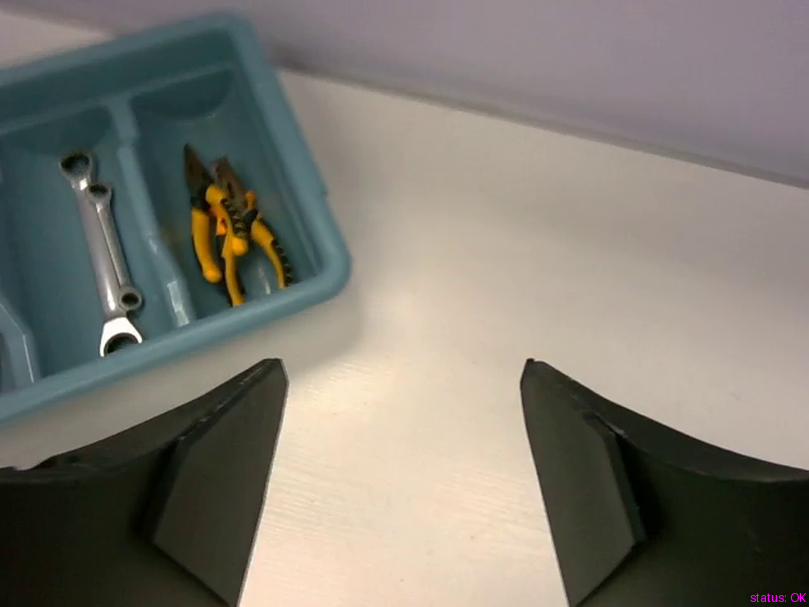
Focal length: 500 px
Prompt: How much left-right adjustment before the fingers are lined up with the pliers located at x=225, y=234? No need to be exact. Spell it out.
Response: Sixteen centimetres to the left

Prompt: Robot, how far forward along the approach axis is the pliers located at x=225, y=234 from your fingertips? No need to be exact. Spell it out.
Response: Twenty-six centimetres

